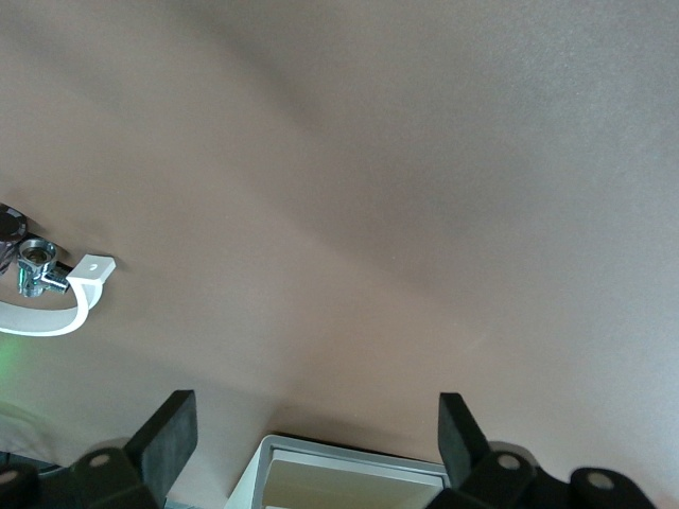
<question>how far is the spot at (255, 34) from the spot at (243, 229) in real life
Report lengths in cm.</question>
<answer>That's roughly 12.8 cm.</answer>
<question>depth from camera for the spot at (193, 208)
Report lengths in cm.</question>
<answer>Its depth is about 27.5 cm.</answer>
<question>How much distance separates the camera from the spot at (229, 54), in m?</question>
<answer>Looks like 0.204 m.</answer>
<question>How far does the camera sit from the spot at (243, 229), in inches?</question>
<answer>Its depth is about 11.3 in.</answer>
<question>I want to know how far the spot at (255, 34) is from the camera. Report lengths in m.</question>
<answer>I'd say 0.197 m.</answer>
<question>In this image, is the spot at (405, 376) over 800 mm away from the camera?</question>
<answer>No</answer>
